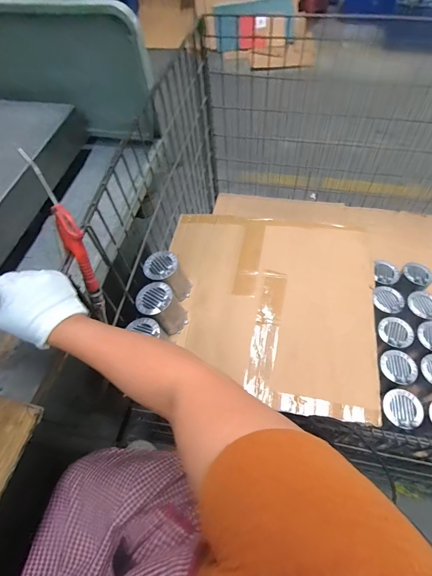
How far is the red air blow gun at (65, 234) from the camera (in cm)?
46.0
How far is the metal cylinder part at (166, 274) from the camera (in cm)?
79.2
